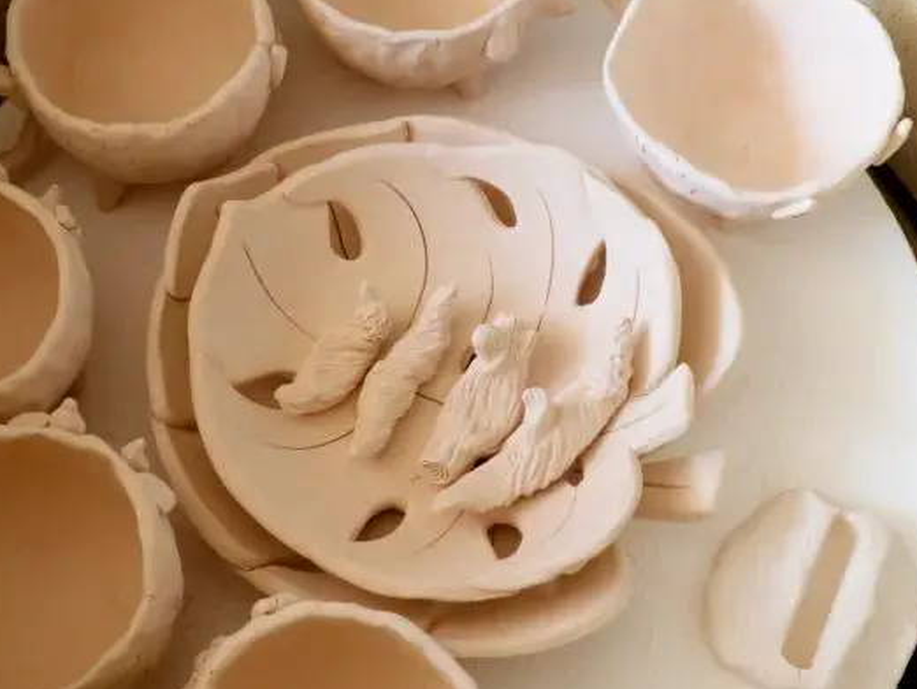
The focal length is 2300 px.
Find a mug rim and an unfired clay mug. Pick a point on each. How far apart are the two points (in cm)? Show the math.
Mug rim: pixel (701, 176), depth ≈ 67.3 cm
Unfired clay mug: pixel (21, 594), depth ≈ 65.6 cm
Gap in the image plane ≈ 23.0 cm
Depth gap = 67.3 − 65.6 = 1.7 cm
Straight-line distance = √(gap in the image plane² + depth gap²) = √(23.0² + 1.7²) = 23.1 cm
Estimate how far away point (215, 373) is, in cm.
65.9
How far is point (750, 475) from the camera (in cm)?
67.4
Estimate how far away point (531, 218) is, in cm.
69.0
